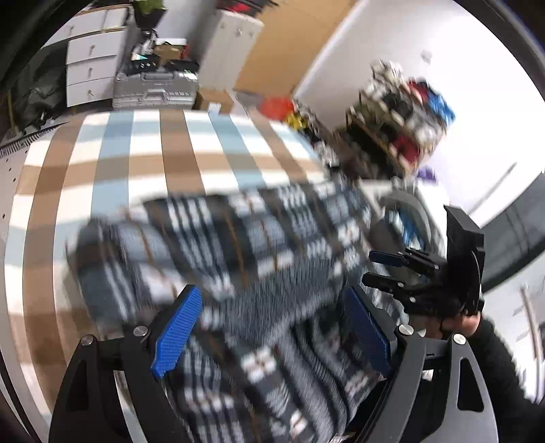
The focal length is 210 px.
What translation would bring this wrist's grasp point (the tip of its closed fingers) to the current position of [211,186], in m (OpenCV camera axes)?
(-0.119, -0.125, 0.257)

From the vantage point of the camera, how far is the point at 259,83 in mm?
1683

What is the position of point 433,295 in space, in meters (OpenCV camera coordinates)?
(0.203, 0.080, 0.200)

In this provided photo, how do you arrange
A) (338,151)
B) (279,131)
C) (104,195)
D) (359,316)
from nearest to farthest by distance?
1. (359,316)
2. (104,195)
3. (279,131)
4. (338,151)

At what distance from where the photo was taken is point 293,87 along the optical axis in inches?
73.13

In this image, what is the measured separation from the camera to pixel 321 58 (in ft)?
5.066

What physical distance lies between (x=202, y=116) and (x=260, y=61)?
1.556 meters

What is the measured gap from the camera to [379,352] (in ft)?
0.227

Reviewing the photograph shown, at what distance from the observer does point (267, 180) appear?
0.469 meters

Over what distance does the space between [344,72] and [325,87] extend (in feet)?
0.895

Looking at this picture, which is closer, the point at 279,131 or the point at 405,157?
the point at 279,131

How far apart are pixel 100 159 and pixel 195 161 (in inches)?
8.22

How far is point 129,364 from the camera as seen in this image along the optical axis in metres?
0.050

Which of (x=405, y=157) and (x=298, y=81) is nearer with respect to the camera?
(x=405, y=157)

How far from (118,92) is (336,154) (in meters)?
1.533

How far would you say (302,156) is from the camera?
0.607m

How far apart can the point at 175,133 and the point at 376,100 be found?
1310mm

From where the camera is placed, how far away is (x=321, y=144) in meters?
1.430

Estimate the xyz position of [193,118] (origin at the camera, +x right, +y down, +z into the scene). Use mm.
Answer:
(-214, -308, 478)

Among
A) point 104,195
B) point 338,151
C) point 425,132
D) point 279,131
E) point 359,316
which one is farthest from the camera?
point 338,151

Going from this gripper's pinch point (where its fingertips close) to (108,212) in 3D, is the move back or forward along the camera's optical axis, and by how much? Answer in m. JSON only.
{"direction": "forward", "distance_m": 0.123}

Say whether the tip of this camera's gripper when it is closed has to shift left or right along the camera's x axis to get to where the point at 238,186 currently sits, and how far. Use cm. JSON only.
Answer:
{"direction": "left", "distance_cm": 6.9}

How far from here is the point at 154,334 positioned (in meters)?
0.069

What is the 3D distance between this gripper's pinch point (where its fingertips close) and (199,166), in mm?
355

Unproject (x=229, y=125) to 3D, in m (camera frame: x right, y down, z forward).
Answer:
(-0.123, -0.301, 0.526)

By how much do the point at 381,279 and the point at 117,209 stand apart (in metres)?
0.397

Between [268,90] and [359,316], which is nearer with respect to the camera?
[359,316]
